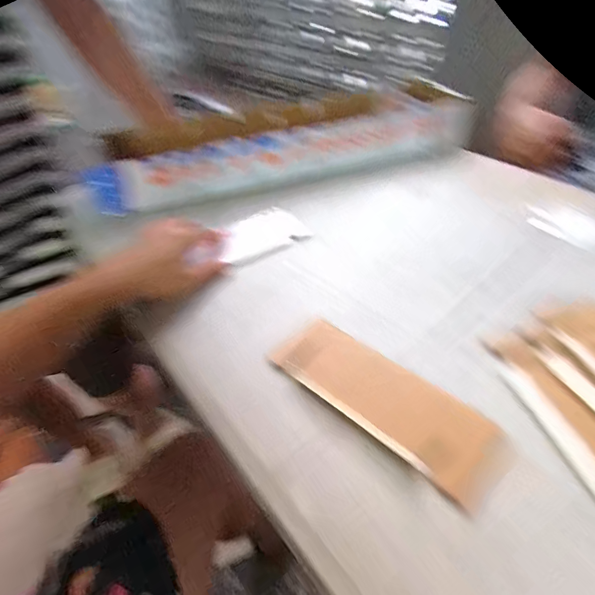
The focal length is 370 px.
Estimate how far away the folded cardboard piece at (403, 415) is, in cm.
32.8
